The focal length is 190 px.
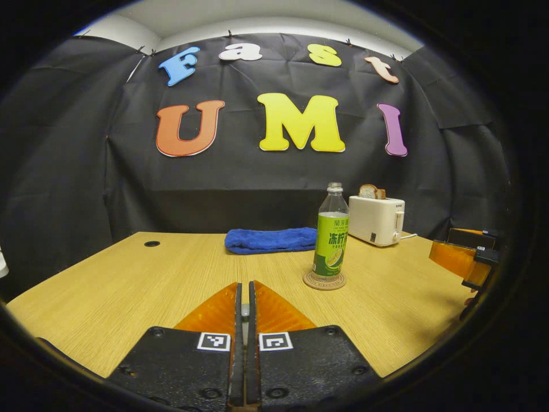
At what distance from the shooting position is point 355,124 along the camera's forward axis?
0.643 m

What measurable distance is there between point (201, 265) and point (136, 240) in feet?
1.107

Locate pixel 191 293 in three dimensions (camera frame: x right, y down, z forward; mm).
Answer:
(-138, 174, 260)

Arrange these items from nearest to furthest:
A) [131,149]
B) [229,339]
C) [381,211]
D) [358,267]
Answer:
[229,339], [358,267], [381,211], [131,149]

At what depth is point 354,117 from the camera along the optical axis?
2.100 feet

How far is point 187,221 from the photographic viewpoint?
637mm

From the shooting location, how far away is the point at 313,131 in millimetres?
644

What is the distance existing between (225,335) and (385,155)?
837 millimetres

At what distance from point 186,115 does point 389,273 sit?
90.7 cm

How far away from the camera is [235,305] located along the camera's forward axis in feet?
0.347

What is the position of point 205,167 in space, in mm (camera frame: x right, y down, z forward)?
(-252, -165, 626)

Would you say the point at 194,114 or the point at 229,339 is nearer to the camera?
the point at 229,339

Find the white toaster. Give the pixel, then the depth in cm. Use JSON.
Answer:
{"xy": [376, 219], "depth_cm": 47.5}

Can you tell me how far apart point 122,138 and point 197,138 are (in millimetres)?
385

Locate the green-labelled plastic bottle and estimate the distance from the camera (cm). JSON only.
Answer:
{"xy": [330, 240], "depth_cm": 29.6}

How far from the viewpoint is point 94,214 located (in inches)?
19.40

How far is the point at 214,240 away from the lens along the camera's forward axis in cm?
57.1

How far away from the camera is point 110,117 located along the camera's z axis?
0.504 metres

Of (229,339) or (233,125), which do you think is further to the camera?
(233,125)
